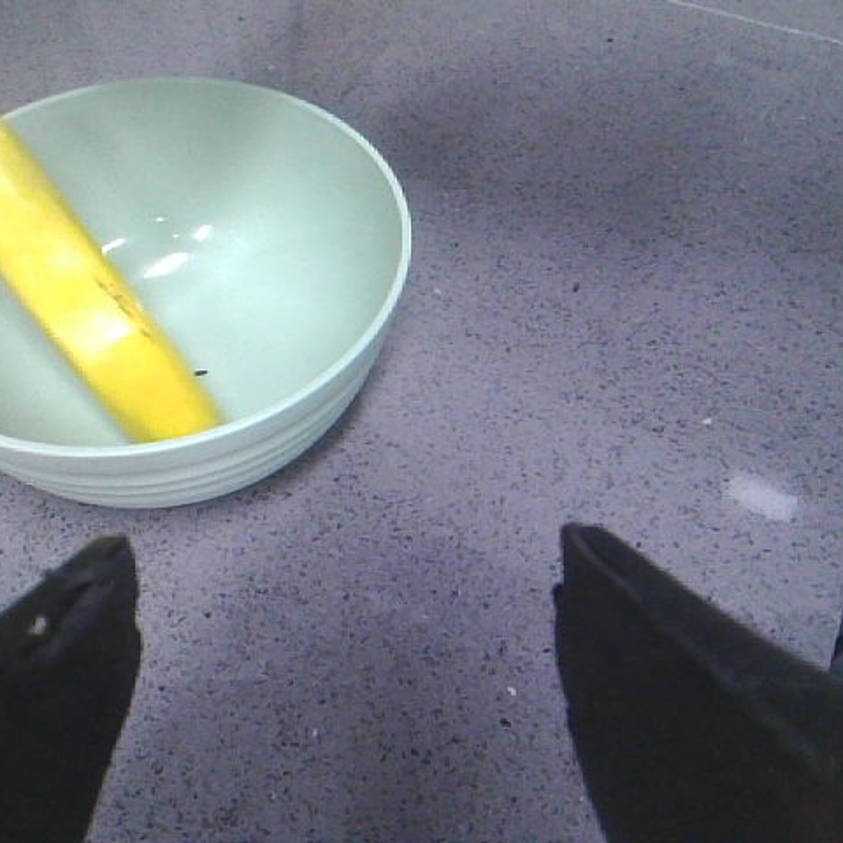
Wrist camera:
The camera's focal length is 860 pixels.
Of the banana and the bowl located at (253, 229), the fingers are closer to the banana.
